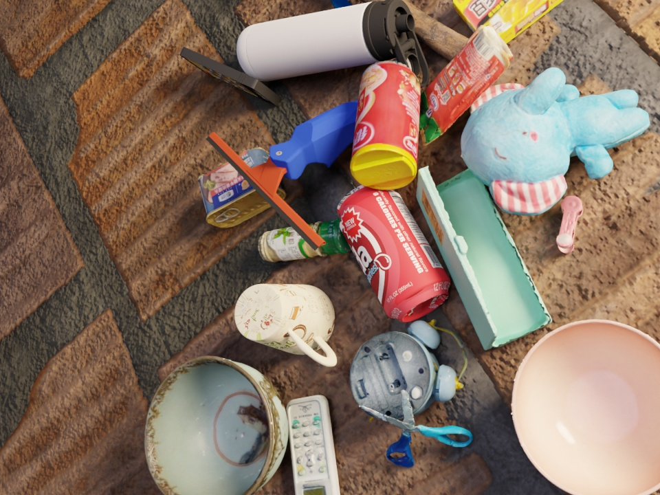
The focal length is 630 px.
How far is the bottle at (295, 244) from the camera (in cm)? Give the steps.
Edge pixels: (258, 249), (342, 236)
True size: about 9.9 cm
Size in pixels = sqrt((342 - 258)^2 + (249 - 236)^2) = 85 px
Distance = focal length * true size / size in pixels = 630 * 9.9 / 85 = 73.4 cm
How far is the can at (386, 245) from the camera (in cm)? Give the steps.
Edge pixels: (354, 189), (427, 314)
True size: about 15.4 cm
Size in pixels = sqrt((427 - 354)^2 + (314 - 189)^2) = 145 px
Distance = focal length * true size / size in pixels = 630 * 15.4 / 145 = 66.9 cm
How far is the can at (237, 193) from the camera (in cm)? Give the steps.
Edge pixels: (243, 152), (242, 222)
True size: about 8.5 cm
Size in pixels = sqrt((243 - 242)^2 + (222 - 152)^2) = 70 px
Distance = focal length * true size / size in pixels = 630 * 8.5 / 70 = 76.5 cm
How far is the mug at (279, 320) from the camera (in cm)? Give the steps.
Edge pixels: (238, 298), (332, 331)
True size: about 10.9 cm
Size in pixels = sqrt((332 - 238)^2 + (331 - 298)^2) = 100 px
Distance = focal length * true size / size in pixels = 630 * 10.9 / 100 = 68.7 cm
